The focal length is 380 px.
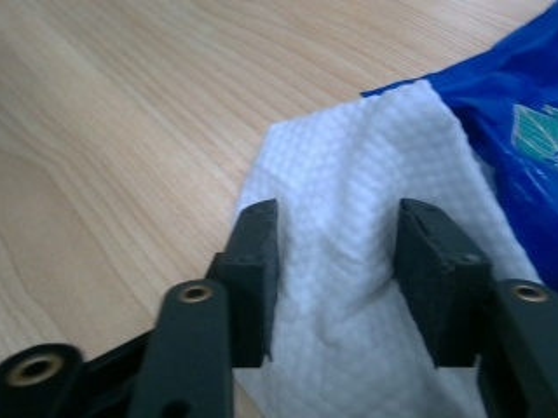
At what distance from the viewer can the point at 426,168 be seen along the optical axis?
0.09m

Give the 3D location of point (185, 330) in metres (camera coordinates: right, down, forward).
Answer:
(-0.014, 0.018, 0.059)

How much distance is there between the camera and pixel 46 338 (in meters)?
0.11

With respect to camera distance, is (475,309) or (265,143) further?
(265,143)

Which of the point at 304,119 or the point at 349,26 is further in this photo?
the point at 349,26

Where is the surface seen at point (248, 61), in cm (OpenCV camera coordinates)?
(-1.3, -6.3, 16.4)

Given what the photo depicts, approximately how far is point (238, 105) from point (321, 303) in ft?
0.30

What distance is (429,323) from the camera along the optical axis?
7.2 centimetres

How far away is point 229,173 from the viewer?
0.13 metres

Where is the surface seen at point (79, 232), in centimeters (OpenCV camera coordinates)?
(-6.2, 0.7, 12.3)

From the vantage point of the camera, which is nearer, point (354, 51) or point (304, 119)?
point (304, 119)

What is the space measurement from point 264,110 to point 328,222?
0.07 metres

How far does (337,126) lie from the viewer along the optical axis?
0.351 feet

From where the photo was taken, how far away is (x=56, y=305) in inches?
4.38

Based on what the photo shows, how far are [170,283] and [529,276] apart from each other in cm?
9.1

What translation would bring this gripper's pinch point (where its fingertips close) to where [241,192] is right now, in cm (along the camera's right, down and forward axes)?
(-2.9, -1.2, 1.2)

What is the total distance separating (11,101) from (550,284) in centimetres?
19.3

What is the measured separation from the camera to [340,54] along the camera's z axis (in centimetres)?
16.4

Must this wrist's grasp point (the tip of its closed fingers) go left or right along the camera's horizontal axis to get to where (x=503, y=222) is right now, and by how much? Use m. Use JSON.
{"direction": "right", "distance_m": 0.030}

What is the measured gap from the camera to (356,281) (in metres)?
0.09

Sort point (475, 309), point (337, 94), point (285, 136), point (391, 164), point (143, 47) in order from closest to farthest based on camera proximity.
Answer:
1. point (475, 309)
2. point (391, 164)
3. point (285, 136)
4. point (337, 94)
5. point (143, 47)

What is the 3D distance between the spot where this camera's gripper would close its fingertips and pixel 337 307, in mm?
30

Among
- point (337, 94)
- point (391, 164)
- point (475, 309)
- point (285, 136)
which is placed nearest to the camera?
point (475, 309)

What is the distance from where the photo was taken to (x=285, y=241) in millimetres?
98

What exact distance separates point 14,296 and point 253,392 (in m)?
0.08

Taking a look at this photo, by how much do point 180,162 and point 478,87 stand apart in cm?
10.1

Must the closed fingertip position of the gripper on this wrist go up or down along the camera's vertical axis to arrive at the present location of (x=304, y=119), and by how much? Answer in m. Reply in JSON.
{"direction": "up", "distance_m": 0.035}
